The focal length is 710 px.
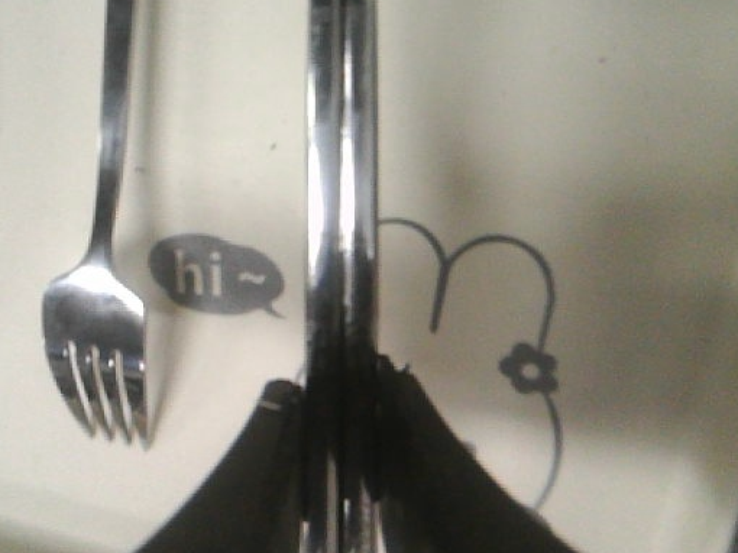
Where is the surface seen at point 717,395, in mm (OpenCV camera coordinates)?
(69, 24, 149)

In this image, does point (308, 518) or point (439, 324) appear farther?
point (439, 324)

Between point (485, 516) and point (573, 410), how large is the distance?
0.284 feet

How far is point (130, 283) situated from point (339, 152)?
0.083 m

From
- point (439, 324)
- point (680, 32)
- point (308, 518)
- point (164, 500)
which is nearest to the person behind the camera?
point (308, 518)

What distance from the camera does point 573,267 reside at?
0.490ft

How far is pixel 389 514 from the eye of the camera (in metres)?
0.102

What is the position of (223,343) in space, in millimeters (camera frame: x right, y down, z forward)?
(-34, 16, 167)

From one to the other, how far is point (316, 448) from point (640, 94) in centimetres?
9.2

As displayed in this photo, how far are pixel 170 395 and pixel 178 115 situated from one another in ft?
0.221

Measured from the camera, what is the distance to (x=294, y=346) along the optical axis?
16.4 cm

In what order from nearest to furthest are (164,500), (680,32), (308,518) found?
(308,518)
(680,32)
(164,500)

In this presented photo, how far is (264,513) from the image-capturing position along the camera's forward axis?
77mm

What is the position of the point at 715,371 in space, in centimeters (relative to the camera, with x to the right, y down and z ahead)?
(6.9, 1.9, 14.9)

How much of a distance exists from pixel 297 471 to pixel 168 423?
9.0 cm

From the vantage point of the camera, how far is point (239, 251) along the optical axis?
0.524 feet

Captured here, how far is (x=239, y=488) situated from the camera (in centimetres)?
8.2

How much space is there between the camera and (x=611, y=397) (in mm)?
155

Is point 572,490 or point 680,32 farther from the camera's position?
point 572,490

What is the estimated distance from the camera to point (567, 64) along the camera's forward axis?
140 millimetres

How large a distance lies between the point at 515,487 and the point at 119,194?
11.1cm

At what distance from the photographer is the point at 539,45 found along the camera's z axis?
0.458ft
